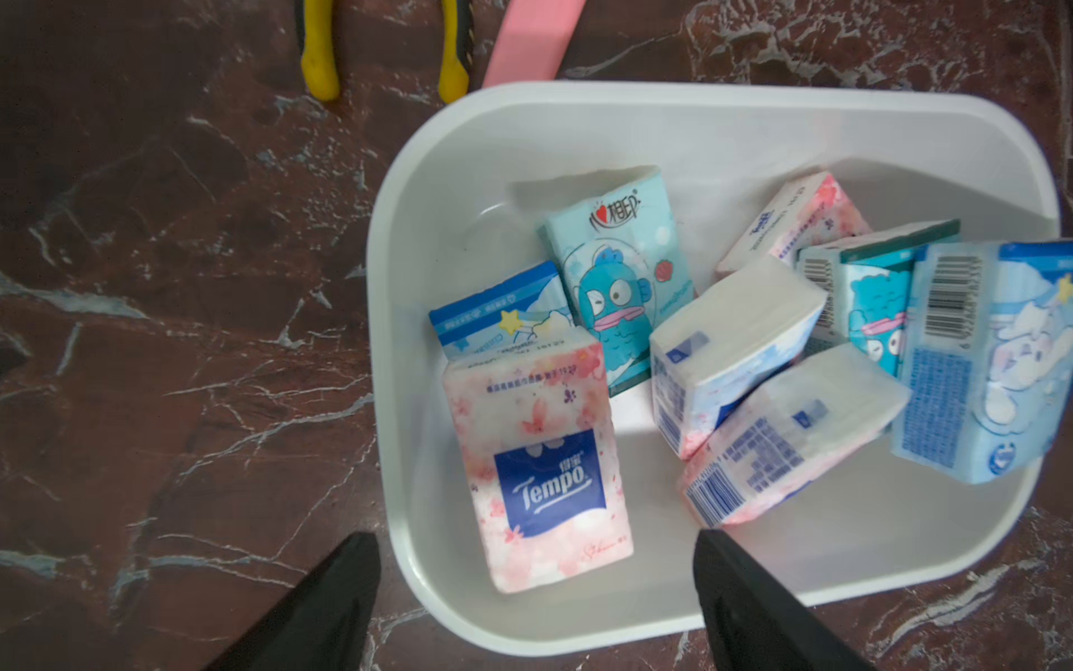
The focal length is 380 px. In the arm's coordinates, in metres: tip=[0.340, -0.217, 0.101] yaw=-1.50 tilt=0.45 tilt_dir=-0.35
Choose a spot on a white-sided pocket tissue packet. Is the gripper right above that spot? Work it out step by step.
White-sided pocket tissue packet: pixel (825, 406)
Where the gripper would land: (519, 492)
Offset right in the picture ≈ 0.097 m
Offset up in the picture ≈ 0.026 m
Picture right, in the arm's axes = (cos(yaw), sin(yaw)) = (cos(-1.50), sin(-1.50)) = (0.071, -0.997)
Picture up, in the arm's axes = (-sin(yaw), cos(yaw)) = (0.997, 0.071)
Move = offset right × picture right + offset up × picture up = 0.097 × (0.071, -0.997) + 0.026 × (0.997, 0.071) = (0.033, -0.095) m
Target = tip + move = (0.340, -0.217) + (0.033, -0.095) = (0.373, -0.312) m
Length of the move = √(0.033² + (-0.095)²) = 0.101 m
Lined up (within 0.02 m)? 0.101 ≥ 0.02, so no
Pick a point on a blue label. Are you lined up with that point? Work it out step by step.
Blue label: pixel (553, 483)
Where the gripper would land: (519, 492)
Offset right in the picture ≈ 0.011 m
Offset up in the picture ≈ 0.002 m
Picture right, in the arm's axes = (cos(yaw), sin(yaw)) = (cos(-1.50), sin(-1.50)) = (0.071, -0.997)
Picture up, in the arm's axes = (-sin(yaw), cos(yaw)) = (0.997, 0.071)
Move = offset right × picture right + offset up × picture up = 0.011 × (0.071, -0.997) + 0.002 × (0.997, 0.071) = (0.003, -0.011) m
Target = tip + move = (0.340, -0.217) + (0.003, -0.011) = (0.343, -0.228) m
Length of the move = √(0.003² + (-0.011)²) = 0.011 m
Lined up (within 0.02 m)? 0.011 < 0.02, so yes
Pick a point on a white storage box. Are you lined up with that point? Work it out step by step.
White storage box: pixel (922, 155)
Where the gripper would land: (519, 492)
Offset right in the picture ≈ 0.164 m
Offset up in the picture ≈ 0.113 m
Picture right, in the arm's axes = (cos(yaw), sin(yaw)) = (cos(-1.50), sin(-1.50)) = (0.071, -0.997)
Picture up, in the arm's axes = (-sin(yaw), cos(yaw)) = (0.997, 0.071)
Move = offset right × picture right + offset up × picture up = 0.164 × (0.071, -0.997) + 0.113 × (0.997, 0.071) = (0.124, -0.155) m
Target = tip + move = (0.340, -0.217) + (0.124, -0.155) = (0.464, -0.372) m
Length of the move = √(0.124² + (-0.155)²) = 0.198 m
Lined up (within 0.02 m)? 0.198 ≥ 0.02, so no
